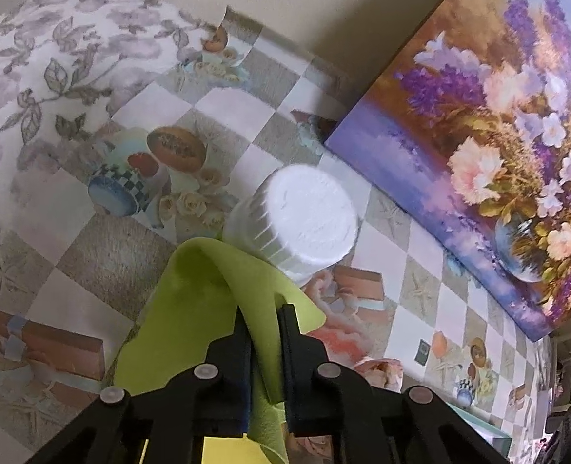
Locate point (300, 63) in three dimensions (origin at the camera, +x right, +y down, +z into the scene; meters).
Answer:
(0.020, -0.192, 0.302)

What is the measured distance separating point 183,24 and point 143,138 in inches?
8.21

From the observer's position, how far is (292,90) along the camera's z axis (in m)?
0.319

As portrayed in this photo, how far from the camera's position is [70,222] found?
0.554ft

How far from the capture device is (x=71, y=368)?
0.136m

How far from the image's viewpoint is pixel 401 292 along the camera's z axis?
287 millimetres

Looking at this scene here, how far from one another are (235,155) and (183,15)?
0.813ft

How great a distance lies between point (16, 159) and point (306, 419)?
0.259m

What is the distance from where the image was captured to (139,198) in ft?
0.659

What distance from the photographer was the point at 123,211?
191mm

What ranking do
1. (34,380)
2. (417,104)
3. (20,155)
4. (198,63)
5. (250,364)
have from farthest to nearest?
(198,63) → (417,104) → (20,155) → (34,380) → (250,364)

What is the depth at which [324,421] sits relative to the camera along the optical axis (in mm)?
63

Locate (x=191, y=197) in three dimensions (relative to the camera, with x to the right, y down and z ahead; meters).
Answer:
(-0.072, -0.027, 0.221)

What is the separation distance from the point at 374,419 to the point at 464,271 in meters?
0.384

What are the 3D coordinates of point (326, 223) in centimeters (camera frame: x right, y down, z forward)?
(1.9, -0.4, 13.5)

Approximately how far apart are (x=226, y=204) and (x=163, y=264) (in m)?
0.071

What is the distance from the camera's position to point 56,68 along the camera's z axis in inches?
7.87

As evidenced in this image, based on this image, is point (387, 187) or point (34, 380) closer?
point (34, 380)

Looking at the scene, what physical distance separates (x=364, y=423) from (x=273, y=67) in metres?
0.344

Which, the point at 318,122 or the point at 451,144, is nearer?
the point at 451,144

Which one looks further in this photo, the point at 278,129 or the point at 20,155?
the point at 278,129

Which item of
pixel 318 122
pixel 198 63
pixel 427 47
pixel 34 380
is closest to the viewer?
pixel 34 380

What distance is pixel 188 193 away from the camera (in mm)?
221
